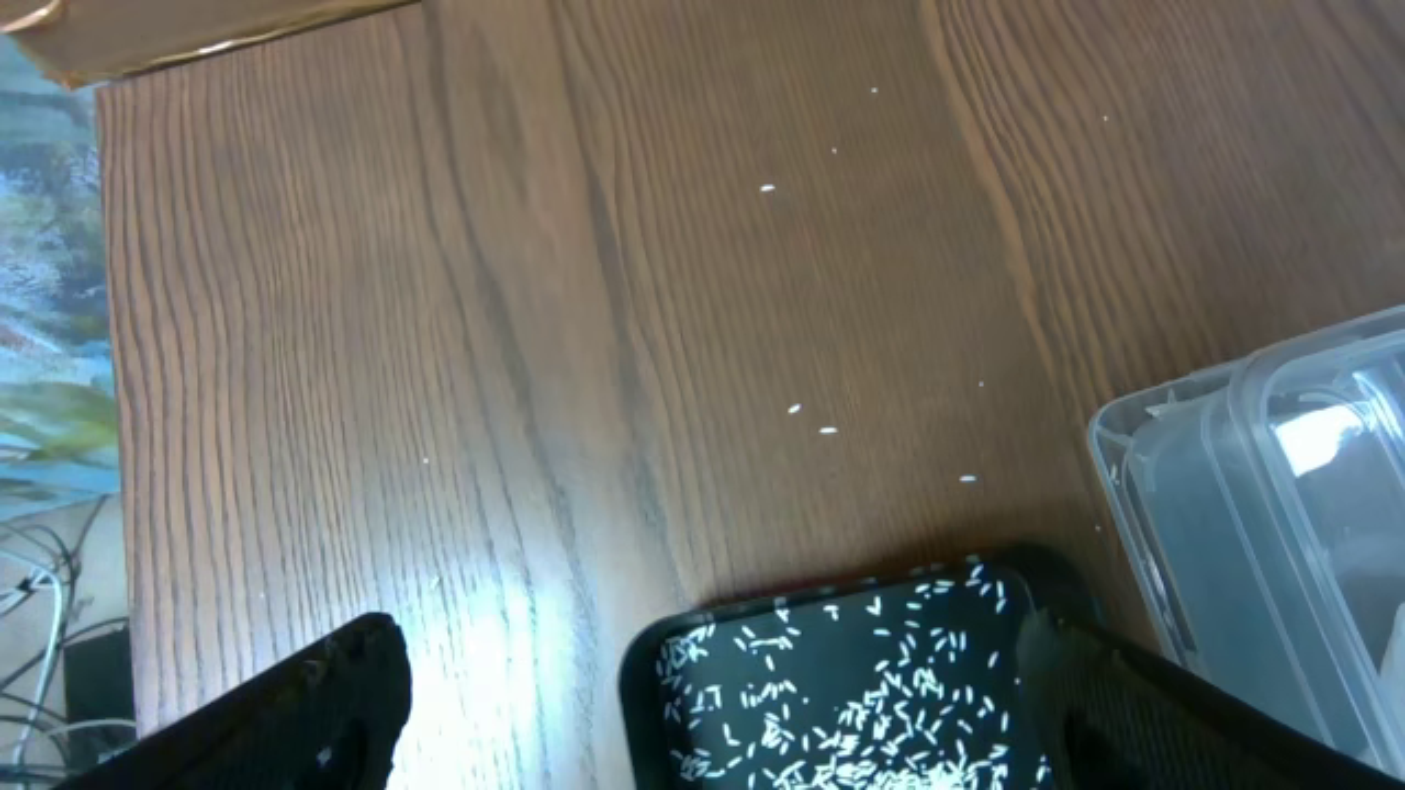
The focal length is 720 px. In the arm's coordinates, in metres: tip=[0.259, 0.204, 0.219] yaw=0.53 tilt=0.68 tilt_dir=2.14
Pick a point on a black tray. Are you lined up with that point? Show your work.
Black tray: at (826, 655)
Going straight down, the gripper lands at: (718, 582)
Offset right in the image: about 0.047 m
Offset up in the image: about -0.030 m
Image right, in the arm's axes = (cos(yaw), sin(yaw)) = (cos(0.53), sin(0.53)) = (0.863, 0.506)
Image up, in the arm's axes = (-sin(yaw), cos(yaw)) = (-0.506, 0.863)
Move = offset right * image right + offset up * image up = 0.047 * (0.863, 0.506) + (-0.030) * (-0.506, 0.863) = (0.056, -0.002) m
New position = tip + move = (0.259, 0.204) + (0.056, -0.002) = (0.315, 0.202) m
Distance to move = sqrt(0.056^2 + (-0.002)^2) = 0.056 m
Lined up (within 0.02 m)? 0.056 >= 0.02, so no
